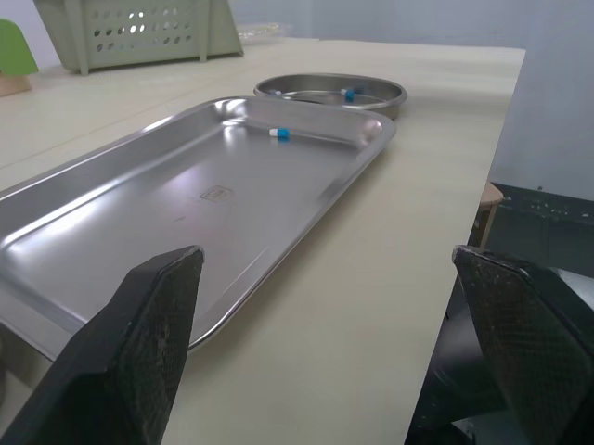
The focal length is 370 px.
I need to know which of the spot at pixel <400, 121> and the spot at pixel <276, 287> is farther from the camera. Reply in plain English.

Given the spot at pixel <400, 121> and the spot at pixel <276, 287>, the farther one from the lens is the spot at pixel <400, 121>.

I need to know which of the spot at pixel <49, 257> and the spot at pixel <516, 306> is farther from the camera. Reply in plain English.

Given the spot at pixel <49, 257> and the spot at pixel <516, 306>, the farther one from the lens is the spot at pixel <49, 257>.

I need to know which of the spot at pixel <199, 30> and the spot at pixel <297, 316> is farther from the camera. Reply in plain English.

Given the spot at pixel <199, 30> and the spot at pixel <297, 316>, the farther one from the lens is the spot at pixel <199, 30>.

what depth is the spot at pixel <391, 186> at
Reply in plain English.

The distance between the lens and the spot at pixel <391, 186> is 27.0 centimetres.

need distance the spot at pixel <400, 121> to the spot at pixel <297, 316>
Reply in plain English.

The Euclidean distance from the spot at pixel <400, 121> to the spot at pixel <297, 316> measures 27.5 centimetres.

